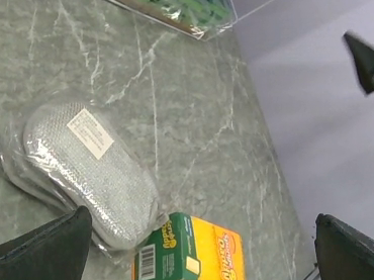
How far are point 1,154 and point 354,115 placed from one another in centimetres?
70.0

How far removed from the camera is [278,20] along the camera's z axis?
90.8 cm

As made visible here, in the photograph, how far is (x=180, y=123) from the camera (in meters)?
0.597

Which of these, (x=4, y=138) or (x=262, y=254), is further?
(x=262, y=254)

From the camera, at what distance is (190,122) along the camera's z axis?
621 mm

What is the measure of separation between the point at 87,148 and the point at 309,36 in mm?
670

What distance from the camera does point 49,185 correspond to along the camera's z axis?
325 millimetres

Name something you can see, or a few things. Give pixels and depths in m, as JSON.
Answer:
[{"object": "silvery pack", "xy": [82, 167], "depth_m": 0.337}]

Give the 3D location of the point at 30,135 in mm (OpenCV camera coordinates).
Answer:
(-122, -3, 320)

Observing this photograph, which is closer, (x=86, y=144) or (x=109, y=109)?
(x=86, y=144)

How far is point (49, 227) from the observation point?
0.122 meters

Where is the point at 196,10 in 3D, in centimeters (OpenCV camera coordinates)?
(1.6, -20.2, 64.1)

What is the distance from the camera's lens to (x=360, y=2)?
31.80 inches

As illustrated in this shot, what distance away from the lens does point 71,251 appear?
0.131 metres

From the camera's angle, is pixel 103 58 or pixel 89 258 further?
pixel 103 58

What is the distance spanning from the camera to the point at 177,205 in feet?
1.692

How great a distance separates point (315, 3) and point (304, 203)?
17.23 inches

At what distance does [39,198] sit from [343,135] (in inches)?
26.18
